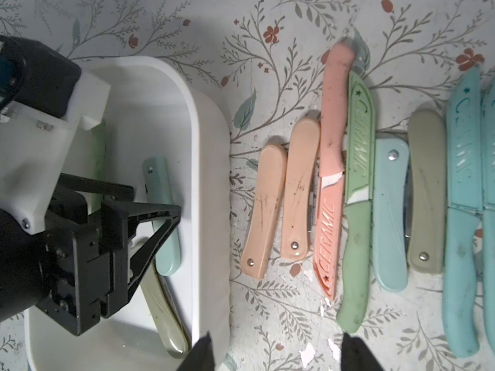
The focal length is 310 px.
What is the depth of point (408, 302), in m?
0.216
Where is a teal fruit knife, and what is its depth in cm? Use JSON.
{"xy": [390, 162], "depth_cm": 21.0}
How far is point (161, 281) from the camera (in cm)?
27.6
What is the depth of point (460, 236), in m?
0.196
